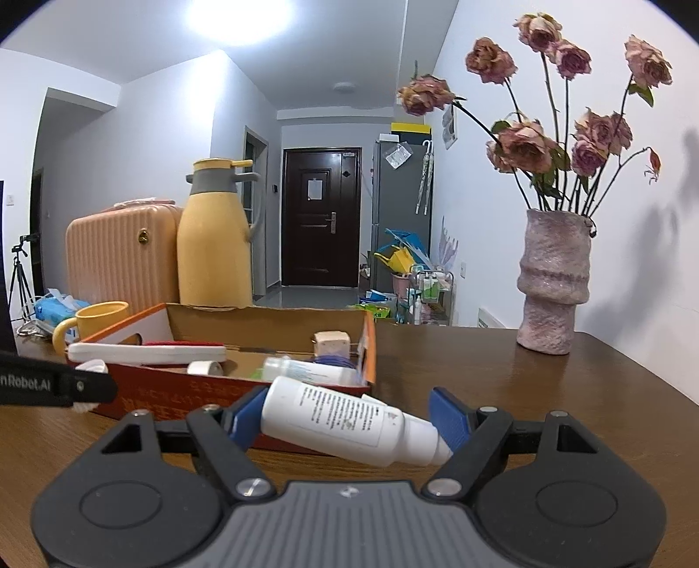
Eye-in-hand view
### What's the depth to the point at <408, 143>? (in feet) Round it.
Approx. 9 feet.

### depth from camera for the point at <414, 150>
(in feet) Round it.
Approx. 9 feet.

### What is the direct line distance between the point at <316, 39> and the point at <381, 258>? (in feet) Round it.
Approx. 7 feet.

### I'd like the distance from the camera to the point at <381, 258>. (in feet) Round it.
Approx. 9 feet.

